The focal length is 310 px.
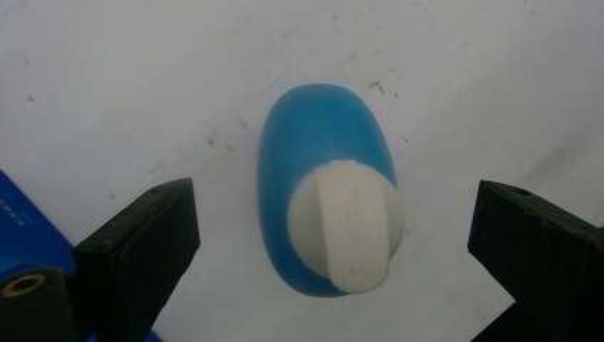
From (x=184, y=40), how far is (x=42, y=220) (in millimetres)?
187

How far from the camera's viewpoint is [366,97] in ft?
0.90

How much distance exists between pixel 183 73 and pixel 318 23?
12.5 cm

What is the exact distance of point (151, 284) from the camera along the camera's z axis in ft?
0.24

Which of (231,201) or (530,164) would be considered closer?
(231,201)

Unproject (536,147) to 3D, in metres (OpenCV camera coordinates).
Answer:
(0.221, -0.023, 0.289)

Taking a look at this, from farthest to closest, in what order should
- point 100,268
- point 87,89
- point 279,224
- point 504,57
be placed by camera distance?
point 504,57
point 87,89
point 279,224
point 100,268

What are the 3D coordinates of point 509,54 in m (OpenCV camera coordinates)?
(0.193, -0.109, 0.285)

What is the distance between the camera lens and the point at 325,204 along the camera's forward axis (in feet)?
0.26

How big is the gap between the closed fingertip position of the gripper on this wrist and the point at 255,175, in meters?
0.16

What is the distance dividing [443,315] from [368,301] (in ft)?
0.24

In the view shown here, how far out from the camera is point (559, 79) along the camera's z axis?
290 mm

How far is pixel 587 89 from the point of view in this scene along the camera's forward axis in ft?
0.96

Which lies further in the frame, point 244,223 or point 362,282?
point 244,223

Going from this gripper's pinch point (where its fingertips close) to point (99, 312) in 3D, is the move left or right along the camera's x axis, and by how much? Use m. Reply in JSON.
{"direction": "left", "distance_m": 0.051}

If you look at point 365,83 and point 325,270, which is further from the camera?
point 365,83

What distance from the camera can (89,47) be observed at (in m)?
0.26

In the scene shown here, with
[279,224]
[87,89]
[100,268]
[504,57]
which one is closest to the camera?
[100,268]

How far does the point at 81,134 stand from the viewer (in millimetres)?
257

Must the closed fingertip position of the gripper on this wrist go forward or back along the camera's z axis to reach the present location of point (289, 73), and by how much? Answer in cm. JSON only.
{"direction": "forward", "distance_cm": 15.6}

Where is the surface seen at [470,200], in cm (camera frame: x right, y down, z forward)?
(15.6, 2.7, 28.5)

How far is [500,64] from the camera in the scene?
28.5 cm

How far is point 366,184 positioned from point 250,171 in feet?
0.65

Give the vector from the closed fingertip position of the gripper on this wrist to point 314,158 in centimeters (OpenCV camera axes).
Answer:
(-0.6, -1.1, -1.7)

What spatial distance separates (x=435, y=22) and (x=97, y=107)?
304mm

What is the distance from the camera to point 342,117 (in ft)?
0.36

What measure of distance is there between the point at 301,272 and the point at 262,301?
0.643ft
